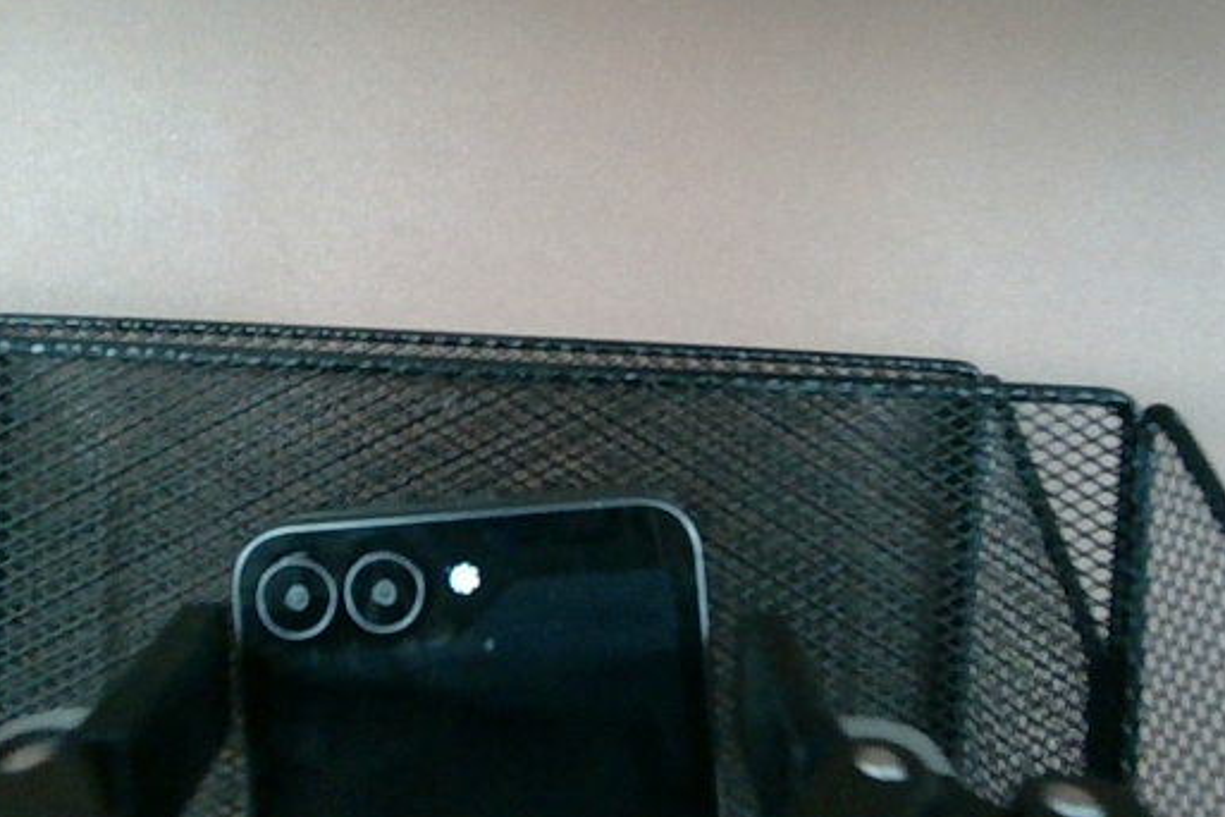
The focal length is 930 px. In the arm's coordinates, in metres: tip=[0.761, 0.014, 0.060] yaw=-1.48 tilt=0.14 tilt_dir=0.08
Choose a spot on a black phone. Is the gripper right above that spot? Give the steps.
Black phone: at (471, 682)
Going straight down, the gripper lands at: (491, 638)
Error right in the picture ≈ -0.002 m
Error up in the picture ≈ 0.001 m
Picture right, in the arm's axes = (cos(yaw), sin(yaw)) = (cos(-1.48), sin(-1.48)) = (0.091, -0.996)
Picture up, in the arm's axes = (-sin(yaw), cos(yaw)) = (0.996, 0.091)
Move = error right × picture right + error up × picture up = -0.002 × (0.091, -0.996) + 0.001 × (0.996, 0.091) = (0.001, 0.002) m
Target = tip + move = (0.761, 0.014) + (0.001, 0.002) = (0.762, 0.016) m
Distance to move = √(0.001² + 0.002²) = 0.002 m
Lined up (within 0.02 m)? 0.002 < 0.02, so yes
